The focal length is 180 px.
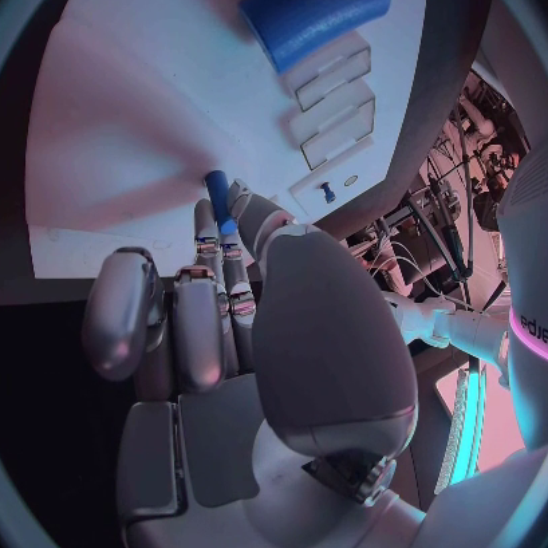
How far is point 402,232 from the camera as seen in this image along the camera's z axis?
1.331m

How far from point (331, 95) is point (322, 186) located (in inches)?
4.86

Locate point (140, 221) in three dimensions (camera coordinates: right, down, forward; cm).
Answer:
(-12.3, -3.8, 13.5)

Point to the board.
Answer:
(113, 134)

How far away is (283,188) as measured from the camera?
0.657 ft

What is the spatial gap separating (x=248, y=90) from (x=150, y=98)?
0.187 ft

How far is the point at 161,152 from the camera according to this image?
0.094 meters

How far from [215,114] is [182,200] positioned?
7.3 centimetres

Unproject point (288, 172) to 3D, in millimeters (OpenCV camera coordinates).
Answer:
(16, -86, 177)

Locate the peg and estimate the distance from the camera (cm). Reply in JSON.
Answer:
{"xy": [216, 196], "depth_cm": 12.2}

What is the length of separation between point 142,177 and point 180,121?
45 millimetres

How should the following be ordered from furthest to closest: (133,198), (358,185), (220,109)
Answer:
(358,185), (133,198), (220,109)

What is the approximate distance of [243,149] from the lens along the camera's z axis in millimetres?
127

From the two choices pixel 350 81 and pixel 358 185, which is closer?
pixel 350 81

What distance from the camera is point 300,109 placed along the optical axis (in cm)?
10.1

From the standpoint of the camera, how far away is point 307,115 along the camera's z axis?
0.106 metres

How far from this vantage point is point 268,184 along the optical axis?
0.182 m

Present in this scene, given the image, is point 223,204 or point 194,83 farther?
point 223,204

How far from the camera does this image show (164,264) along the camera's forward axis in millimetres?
228
